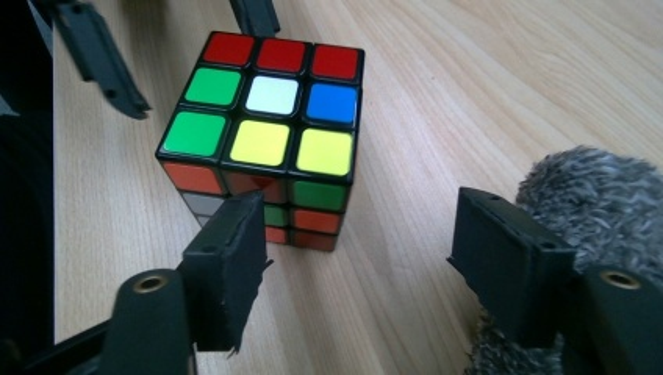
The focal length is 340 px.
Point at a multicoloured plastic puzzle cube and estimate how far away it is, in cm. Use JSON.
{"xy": [261, 135], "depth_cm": 8.5}
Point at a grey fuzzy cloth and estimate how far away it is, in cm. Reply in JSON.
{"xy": [590, 191], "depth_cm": 8.6}
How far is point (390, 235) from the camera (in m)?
0.147
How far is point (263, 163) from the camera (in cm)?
8.2
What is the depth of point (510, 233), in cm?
7.0
